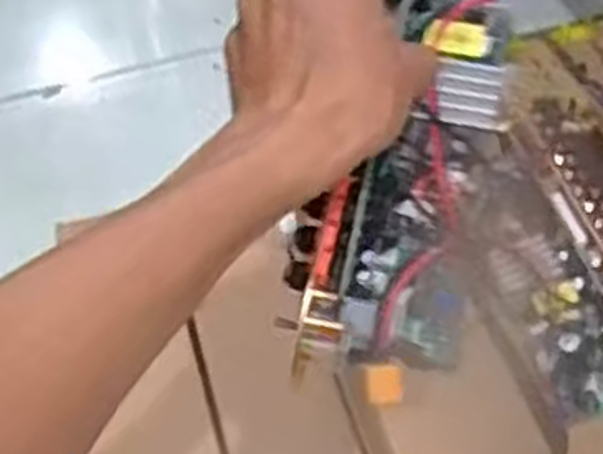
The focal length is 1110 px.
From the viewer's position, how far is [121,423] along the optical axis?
82.0 cm

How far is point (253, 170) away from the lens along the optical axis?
39.5 centimetres

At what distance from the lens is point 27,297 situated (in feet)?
1.16

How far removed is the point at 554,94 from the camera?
2.776 feet

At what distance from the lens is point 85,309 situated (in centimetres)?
35.8

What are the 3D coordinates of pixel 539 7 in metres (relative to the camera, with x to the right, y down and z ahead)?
(0.267, -0.247, 1.236)

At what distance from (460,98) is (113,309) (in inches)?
9.19

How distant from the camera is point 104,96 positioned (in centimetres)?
127.0

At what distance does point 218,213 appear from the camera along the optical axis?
1.266ft

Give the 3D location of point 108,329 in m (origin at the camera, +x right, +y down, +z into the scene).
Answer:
(-0.061, 0.033, 0.361)

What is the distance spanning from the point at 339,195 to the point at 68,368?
175 mm

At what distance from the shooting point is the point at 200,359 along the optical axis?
0.85m

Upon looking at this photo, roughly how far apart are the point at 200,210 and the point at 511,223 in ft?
1.44

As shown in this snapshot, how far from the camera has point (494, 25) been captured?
565 millimetres

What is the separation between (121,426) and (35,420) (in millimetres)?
483

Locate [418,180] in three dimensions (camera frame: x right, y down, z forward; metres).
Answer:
(0.056, -0.022, 0.524)

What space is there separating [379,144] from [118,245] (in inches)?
4.77

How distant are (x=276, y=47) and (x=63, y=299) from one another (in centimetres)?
14.8
